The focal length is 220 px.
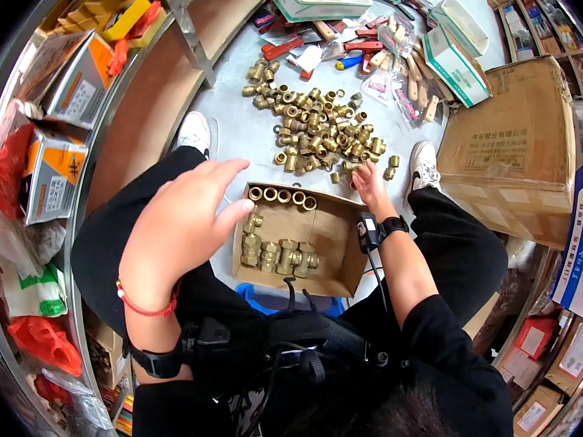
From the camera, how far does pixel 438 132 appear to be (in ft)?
1.978

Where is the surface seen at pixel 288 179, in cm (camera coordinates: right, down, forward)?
(-0.8, -10.2, 57.8)

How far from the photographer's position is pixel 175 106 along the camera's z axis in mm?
412

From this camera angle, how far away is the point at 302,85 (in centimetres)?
54.4

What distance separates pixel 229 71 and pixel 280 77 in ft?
0.482

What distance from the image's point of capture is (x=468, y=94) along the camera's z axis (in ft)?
1.437

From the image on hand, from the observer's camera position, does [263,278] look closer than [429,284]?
No

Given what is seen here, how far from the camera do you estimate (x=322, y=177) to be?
587mm

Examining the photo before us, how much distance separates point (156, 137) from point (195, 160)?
112 mm

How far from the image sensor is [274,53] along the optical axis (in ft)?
1.604

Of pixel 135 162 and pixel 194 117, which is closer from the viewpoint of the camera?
pixel 135 162

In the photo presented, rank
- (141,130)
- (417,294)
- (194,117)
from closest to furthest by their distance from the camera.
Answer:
(417,294)
(141,130)
(194,117)

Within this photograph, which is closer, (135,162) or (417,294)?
(417,294)

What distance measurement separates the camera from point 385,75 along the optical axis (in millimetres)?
542

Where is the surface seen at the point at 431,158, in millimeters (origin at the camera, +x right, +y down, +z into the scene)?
(419, -182, 562)

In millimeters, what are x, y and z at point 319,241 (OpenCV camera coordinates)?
(77, 64, 614)

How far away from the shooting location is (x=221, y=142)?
0.545 m

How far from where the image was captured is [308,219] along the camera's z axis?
0.587 meters

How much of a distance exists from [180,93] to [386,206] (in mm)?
516

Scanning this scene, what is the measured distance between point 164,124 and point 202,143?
0.108m

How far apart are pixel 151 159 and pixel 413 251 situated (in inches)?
21.28

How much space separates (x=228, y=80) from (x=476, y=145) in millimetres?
721

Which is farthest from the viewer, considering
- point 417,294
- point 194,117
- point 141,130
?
point 194,117
